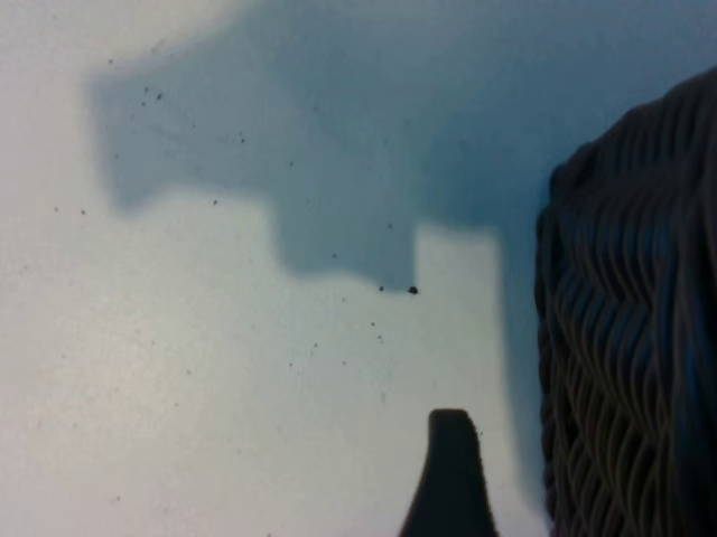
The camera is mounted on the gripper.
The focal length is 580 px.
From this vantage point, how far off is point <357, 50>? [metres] Around 0.159 m.
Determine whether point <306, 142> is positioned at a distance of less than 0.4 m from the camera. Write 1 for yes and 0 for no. 1
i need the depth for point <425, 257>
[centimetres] 18.2 cm, roughly.
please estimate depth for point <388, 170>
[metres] Roughly 0.171 m from the viewpoint.
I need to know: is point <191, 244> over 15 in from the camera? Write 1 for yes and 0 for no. 0
